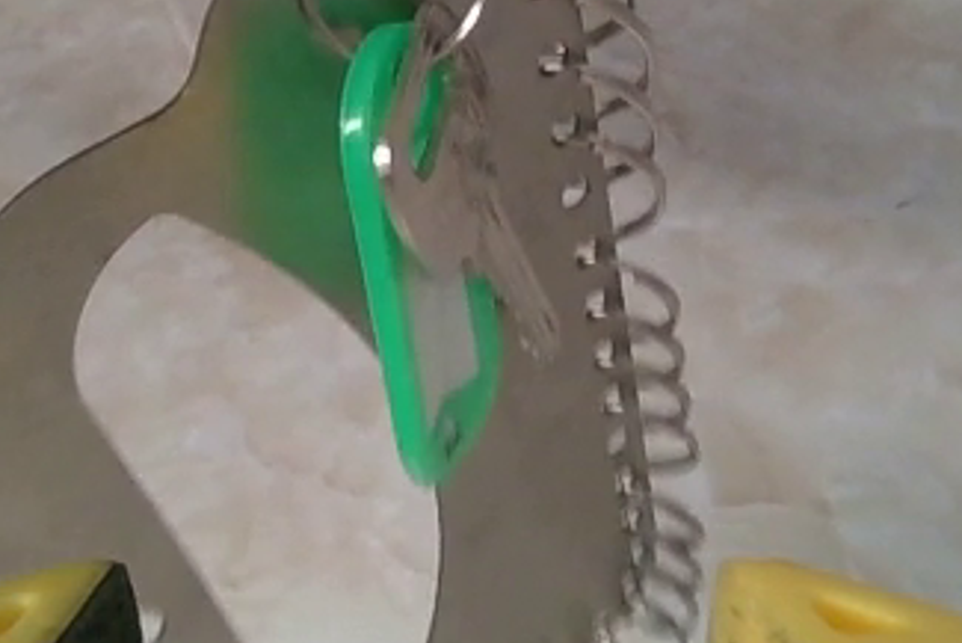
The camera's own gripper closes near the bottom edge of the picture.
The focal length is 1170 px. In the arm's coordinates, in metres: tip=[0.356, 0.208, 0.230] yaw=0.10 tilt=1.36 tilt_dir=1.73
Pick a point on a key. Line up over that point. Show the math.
Key: pixel (483, 232)
Going straight down, the gripper lands: below the image
Error right in the image ≈ 0.010 m
Error up in the image ≈ 0.035 m
Image right, in the arm's axes = (cos(yaw), sin(yaw)) = (cos(0.10), sin(0.10)) = (0.995, 0.100)
Image up, in the arm's axes = (-sin(yaw), cos(yaw)) = (-0.100, 0.995)
Move = error right · image right + error up · image up = 0.010 · (0.995, 0.100) + 0.035 · (-0.100, 0.995) = (0.006, 0.036) m
Target = tip + move = (0.356, 0.208) + (0.006, 0.036) = (0.362, 0.244) m
Length of the move = √(0.006² + 0.036²) = 0.036 m
Lined up to begin with (within 0.02 m)? 0.036 ≥ 0.02, so no
